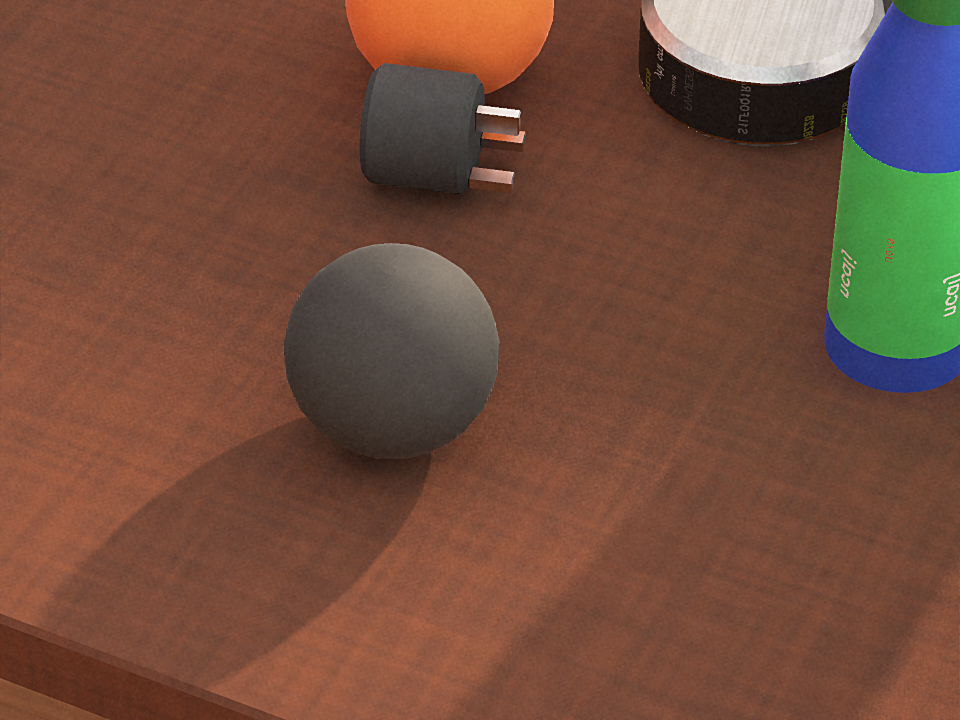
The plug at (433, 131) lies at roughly 1105 mm from the camera.
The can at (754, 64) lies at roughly 1130 mm from the camera.
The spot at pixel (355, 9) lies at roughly 1143 mm from the camera.
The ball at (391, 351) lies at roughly 993 mm from the camera.
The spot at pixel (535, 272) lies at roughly 1104 mm from the camera.
